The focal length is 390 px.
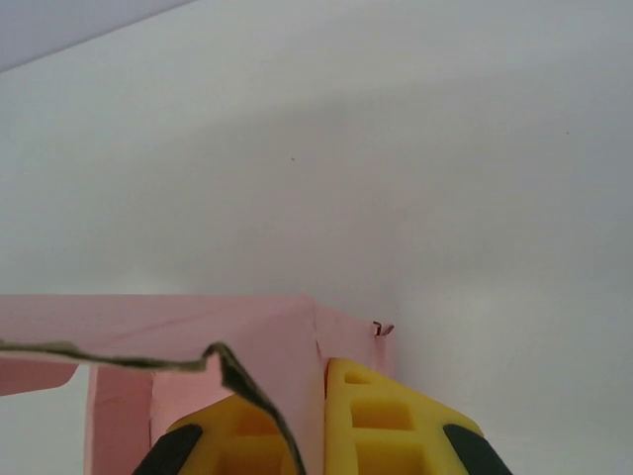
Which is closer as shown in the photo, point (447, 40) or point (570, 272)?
point (570, 272)

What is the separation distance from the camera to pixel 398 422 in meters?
0.071

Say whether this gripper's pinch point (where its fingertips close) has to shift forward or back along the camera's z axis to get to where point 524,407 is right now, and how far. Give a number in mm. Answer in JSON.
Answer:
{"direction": "forward", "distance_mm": 91}

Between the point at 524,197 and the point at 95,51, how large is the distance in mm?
471

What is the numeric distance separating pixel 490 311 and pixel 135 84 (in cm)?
38.5

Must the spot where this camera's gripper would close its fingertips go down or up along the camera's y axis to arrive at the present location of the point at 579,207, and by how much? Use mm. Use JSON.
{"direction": "up", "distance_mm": 51}

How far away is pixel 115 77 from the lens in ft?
1.336

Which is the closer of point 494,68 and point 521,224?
point 521,224

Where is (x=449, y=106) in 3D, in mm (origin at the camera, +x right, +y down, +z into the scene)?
(85, -85, 251)

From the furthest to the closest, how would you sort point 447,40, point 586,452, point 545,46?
point 447,40 > point 545,46 > point 586,452

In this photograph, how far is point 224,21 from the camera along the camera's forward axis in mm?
368

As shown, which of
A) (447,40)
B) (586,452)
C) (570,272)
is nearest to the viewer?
(586,452)

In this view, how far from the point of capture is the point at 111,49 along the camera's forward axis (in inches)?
16.75

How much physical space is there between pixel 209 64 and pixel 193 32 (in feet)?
0.183

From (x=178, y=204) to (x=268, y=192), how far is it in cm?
8.4

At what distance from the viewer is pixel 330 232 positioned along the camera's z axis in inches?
10.07

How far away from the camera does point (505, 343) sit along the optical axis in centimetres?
19.6

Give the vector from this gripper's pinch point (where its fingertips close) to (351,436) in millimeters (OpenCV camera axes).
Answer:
(4, -4, -33)

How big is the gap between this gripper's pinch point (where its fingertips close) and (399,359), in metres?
0.131

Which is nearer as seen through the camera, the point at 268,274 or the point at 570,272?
the point at 570,272

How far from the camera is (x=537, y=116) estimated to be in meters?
0.227

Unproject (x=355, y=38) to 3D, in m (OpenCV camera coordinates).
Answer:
(0.029, -0.155, 0.299)

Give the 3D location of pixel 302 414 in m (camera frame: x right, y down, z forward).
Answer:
(-0.003, 0.031, 0.068)

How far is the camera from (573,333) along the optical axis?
0.612 ft

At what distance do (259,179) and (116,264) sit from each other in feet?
0.475

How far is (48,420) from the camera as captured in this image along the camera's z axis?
29.5 centimetres

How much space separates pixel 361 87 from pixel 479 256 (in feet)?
0.491
